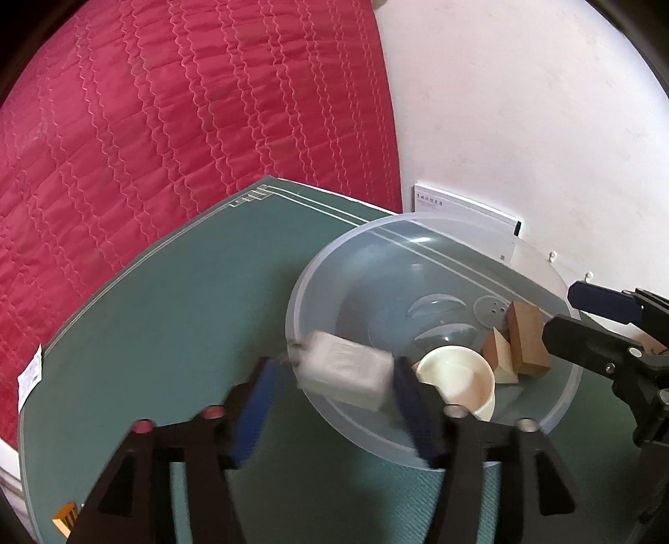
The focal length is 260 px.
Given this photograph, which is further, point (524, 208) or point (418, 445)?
point (524, 208)

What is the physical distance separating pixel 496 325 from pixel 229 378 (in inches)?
8.59

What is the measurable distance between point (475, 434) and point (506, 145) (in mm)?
757

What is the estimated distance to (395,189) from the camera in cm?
86.7

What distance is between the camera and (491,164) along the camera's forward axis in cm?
58.0

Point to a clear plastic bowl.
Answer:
(294, 310)

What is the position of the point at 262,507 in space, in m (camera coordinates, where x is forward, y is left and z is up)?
(0.116, 0.047, -0.134)

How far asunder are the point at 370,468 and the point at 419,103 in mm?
879

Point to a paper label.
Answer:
(29, 377)

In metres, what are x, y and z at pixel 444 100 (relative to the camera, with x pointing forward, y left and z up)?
(0.546, -0.315, 0.567)

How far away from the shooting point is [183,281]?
291mm

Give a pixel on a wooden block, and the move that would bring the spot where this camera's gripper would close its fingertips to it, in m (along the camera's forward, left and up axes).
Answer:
(529, 335), offset (0.017, -0.141, 0.005)

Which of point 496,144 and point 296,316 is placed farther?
point 496,144

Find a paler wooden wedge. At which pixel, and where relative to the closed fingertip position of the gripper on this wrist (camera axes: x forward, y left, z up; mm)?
(500,356), offset (6, -104, -4)

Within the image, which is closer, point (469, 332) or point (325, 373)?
point (325, 373)

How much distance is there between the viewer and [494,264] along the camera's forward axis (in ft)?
0.71

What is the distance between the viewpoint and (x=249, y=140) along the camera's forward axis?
1.517ft

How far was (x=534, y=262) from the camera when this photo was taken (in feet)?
0.60

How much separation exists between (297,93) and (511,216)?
26.95 inches

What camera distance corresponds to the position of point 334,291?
0.693ft

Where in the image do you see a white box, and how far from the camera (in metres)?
(343,368), 0.117 metres

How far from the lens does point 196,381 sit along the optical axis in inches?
7.42

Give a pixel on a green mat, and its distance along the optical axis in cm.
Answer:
[167, 335], 23.1 cm
